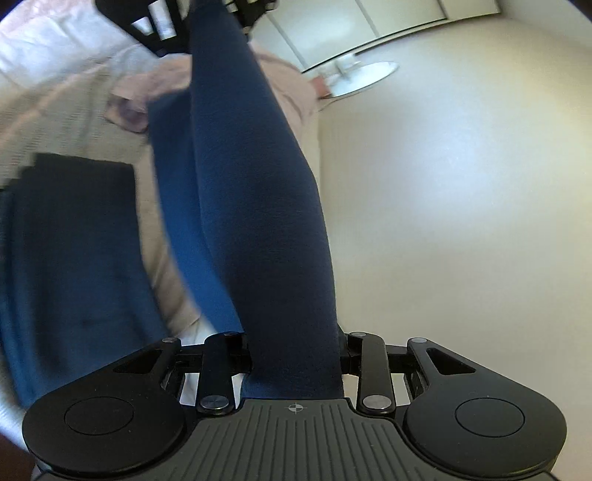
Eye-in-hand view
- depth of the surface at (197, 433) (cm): 4.4
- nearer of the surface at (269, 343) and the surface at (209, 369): surface at (209, 369)
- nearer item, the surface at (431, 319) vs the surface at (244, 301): surface at (244, 301)
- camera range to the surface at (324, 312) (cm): 9.5
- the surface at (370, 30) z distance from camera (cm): 150.2
